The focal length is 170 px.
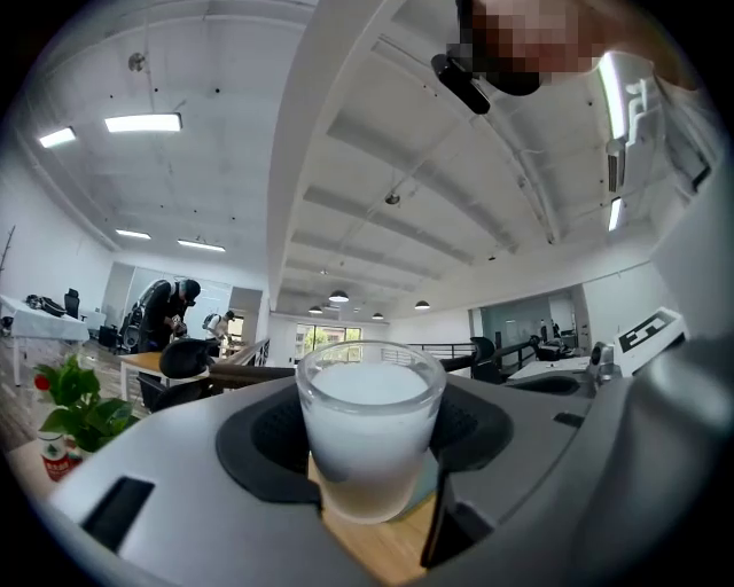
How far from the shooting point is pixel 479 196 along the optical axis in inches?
112.15

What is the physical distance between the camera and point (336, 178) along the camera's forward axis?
2.815 meters

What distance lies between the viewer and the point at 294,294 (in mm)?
7838

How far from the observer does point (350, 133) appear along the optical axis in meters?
1.877

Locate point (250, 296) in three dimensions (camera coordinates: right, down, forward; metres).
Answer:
(-3.616, 0.129, 4.827)

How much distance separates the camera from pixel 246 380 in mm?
502

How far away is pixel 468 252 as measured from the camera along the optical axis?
17.064ft

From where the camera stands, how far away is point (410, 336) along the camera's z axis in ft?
26.279

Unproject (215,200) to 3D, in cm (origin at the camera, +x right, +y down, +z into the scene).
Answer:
(-336.1, -205.0, 284.6)

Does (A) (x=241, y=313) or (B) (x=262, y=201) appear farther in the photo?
(A) (x=241, y=313)

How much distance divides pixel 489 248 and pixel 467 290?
70.28 inches

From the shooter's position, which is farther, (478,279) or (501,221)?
(478,279)

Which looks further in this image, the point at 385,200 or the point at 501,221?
the point at 501,221

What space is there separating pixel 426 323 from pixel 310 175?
6869 mm

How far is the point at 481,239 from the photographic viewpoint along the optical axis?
437.6 cm

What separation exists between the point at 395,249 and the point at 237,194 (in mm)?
4333

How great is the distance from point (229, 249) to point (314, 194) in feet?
11.381

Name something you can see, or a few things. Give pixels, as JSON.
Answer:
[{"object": "cup", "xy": [371, 431]}]
